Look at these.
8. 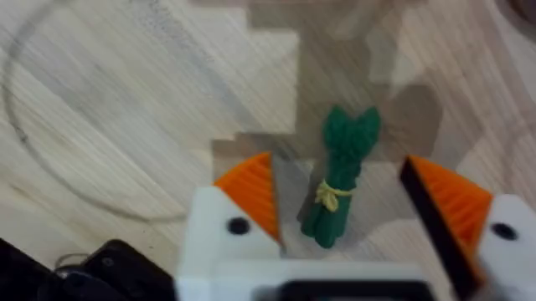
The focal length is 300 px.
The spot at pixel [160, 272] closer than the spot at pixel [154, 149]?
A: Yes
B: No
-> B
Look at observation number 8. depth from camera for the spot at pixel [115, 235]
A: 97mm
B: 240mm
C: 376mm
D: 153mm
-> B
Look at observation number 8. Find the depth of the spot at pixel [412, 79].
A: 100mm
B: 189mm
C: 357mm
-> B
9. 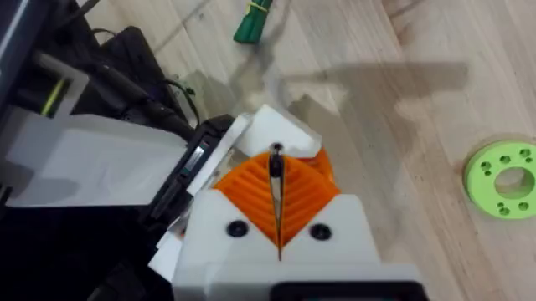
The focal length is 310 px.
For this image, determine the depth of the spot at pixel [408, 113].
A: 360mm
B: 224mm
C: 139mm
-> A
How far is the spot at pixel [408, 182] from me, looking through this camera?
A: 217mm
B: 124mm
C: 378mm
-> C
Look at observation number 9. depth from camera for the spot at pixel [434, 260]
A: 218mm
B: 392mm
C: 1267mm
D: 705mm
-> B
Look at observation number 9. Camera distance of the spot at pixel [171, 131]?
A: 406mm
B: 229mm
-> B
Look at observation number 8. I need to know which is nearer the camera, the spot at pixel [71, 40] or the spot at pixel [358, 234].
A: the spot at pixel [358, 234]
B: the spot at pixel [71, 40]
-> B
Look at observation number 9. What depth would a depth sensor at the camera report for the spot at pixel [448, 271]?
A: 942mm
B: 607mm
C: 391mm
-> C
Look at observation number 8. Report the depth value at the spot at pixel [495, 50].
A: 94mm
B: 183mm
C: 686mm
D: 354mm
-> B
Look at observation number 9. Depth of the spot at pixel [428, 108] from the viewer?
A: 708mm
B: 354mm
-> B
